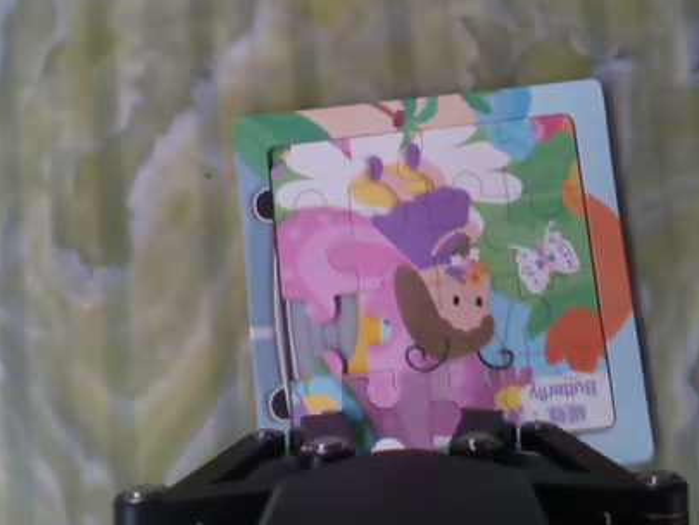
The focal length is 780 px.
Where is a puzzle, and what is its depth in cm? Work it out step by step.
Position in the image: (439, 277)
Edges: (272, 298), (597, 254)
Size in the image = √((597 − 272)² + (298 − 254)²) = 328 px
True size ≈ 12.6 cm
Depth = focal length × true size ÷ size in the image = 780 × 12.6 ÷ 328 = 30.0 cm
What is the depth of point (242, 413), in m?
0.298
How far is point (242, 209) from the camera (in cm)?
30.3
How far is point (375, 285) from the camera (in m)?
0.299
